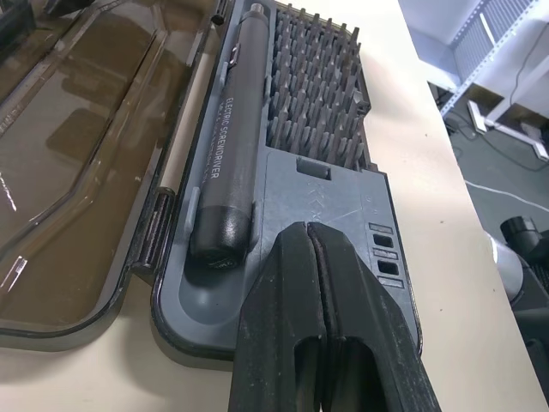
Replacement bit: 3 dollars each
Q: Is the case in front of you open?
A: Yes, it's open
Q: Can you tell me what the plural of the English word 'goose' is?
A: The plural of 'goose' is 'geese'.
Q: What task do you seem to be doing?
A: Handling an electric screwdriver kit
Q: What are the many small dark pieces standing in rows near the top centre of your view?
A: They are screwdriver bits stored in a holder.
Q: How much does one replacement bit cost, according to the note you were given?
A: 3 dollars
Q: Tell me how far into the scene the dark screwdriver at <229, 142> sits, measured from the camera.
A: 11.5 cm
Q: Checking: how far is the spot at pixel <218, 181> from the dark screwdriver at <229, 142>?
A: 1.8 cm
